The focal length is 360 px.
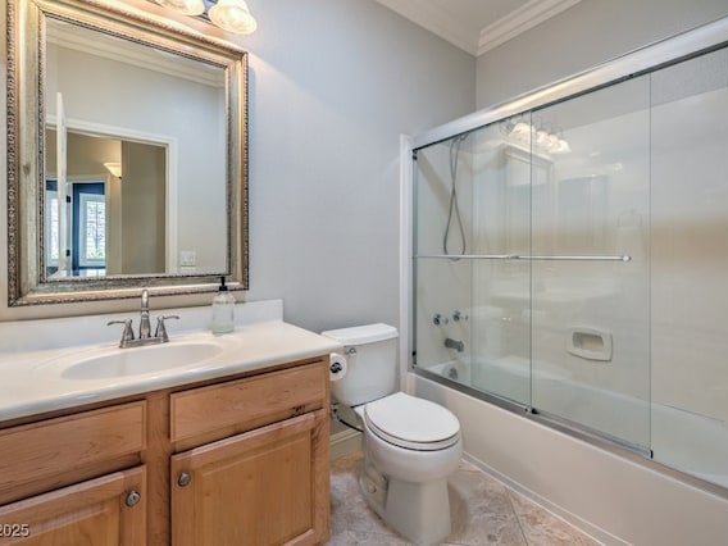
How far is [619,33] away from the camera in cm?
191

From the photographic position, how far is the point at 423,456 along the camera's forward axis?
135cm

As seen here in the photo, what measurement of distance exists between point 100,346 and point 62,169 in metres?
0.65

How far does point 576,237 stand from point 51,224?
2527 mm

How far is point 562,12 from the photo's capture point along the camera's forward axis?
2109 mm

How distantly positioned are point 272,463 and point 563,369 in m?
1.76

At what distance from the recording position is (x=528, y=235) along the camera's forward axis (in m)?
2.31

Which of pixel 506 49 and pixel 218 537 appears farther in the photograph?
pixel 506 49

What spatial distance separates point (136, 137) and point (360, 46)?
50.1 inches

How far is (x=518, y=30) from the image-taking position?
2314 mm

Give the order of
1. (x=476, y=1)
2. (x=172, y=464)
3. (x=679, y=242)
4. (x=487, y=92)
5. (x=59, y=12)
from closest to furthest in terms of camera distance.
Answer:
(x=172, y=464) → (x=59, y=12) → (x=679, y=242) → (x=476, y=1) → (x=487, y=92)

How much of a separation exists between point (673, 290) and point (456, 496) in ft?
4.84

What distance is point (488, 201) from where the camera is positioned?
2449mm

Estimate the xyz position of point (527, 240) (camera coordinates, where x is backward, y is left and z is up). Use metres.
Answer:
(-2.33, -1.06, 0.21)

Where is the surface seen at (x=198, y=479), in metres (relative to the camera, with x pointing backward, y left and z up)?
(-1.03, 0.47, -0.59)

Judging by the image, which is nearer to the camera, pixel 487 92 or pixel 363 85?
pixel 363 85

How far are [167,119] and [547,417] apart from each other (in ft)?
6.94

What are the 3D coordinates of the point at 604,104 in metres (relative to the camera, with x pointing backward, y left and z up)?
(-1.95, -1.30, 0.91)

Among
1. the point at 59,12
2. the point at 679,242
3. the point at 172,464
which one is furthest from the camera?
the point at 679,242

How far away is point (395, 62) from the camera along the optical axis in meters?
2.15

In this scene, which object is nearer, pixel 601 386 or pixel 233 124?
pixel 233 124

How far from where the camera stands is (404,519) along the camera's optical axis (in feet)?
4.75

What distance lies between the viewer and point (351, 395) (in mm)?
1753
